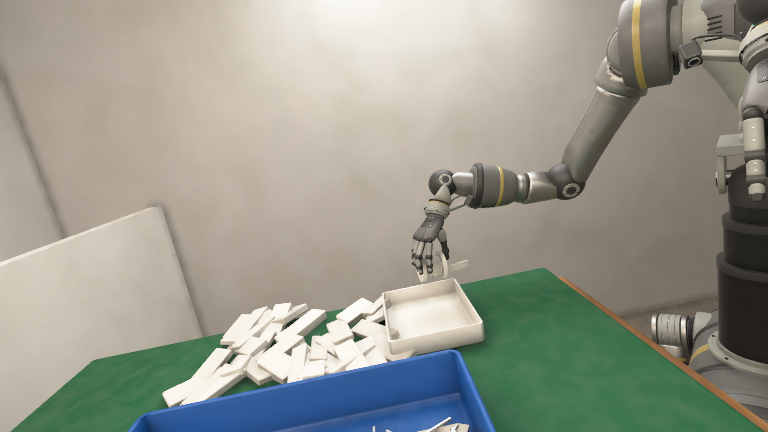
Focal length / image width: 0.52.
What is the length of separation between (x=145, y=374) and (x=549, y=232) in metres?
1.782

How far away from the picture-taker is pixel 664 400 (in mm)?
603

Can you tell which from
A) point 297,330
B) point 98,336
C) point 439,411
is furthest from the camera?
point 98,336

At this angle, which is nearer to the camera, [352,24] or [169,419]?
[169,419]

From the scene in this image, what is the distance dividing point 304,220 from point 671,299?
1.961 meters

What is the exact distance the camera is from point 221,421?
2.219 feet

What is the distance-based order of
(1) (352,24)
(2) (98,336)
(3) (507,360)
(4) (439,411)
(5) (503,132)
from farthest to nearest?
(5) (503,132)
(1) (352,24)
(2) (98,336)
(3) (507,360)
(4) (439,411)

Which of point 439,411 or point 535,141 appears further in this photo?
point 535,141

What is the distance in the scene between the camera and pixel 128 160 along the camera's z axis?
1849mm

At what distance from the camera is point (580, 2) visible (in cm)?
182.2

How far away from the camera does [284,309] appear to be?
1.141 m

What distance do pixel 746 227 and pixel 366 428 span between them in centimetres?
81.4

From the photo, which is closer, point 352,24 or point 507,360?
point 507,360

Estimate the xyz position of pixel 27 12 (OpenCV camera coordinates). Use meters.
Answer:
(-1.492, -0.852, 1.703)

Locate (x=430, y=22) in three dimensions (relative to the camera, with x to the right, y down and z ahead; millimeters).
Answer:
(206, -857, 1803)

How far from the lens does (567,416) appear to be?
1.999 ft

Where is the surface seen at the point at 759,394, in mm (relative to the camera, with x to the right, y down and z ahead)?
(719, 342, 780)

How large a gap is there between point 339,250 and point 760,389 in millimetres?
1542

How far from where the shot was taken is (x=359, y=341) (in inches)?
35.25

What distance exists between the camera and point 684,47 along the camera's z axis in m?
0.469

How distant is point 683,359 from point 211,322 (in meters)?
1.921

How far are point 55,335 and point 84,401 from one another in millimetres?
380

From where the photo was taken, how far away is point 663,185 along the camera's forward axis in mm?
2022
